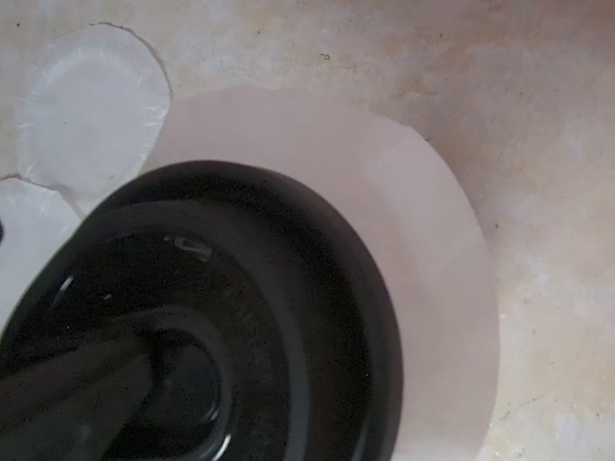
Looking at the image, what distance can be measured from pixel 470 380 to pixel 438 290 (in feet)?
0.06

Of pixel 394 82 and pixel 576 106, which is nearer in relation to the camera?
pixel 576 106

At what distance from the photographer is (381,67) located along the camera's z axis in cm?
30.0

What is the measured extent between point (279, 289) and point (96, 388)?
3.6 centimetres

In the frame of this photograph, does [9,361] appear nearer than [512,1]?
Yes

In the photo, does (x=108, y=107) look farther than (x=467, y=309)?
Yes

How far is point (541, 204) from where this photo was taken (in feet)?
0.84

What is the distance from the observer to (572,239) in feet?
0.81

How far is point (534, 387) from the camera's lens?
25.6 centimetres

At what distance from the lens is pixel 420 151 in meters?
0.11

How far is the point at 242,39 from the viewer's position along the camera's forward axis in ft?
1.12

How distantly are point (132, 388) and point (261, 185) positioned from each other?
0.146 feet

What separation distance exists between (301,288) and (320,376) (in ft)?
0.05

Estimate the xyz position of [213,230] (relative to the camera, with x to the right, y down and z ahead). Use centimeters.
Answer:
(-1.6, 0.0, 11.3)

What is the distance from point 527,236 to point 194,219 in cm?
19.7

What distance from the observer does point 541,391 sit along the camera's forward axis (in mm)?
254

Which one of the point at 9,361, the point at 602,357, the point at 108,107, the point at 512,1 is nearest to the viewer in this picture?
the point at 9,361

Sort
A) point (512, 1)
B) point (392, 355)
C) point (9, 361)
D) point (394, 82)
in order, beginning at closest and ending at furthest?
point (392, 355), point (9, 361), point (512, 1), point (394, 82)

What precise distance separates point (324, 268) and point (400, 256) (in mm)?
16

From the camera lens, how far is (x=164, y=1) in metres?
0.37

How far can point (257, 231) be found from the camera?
0.11 metres

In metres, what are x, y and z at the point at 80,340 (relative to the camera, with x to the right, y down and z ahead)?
(-0.045, 0.022, 0.132)

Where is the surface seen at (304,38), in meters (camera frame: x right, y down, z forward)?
(0.002, -0.106, 0.323)
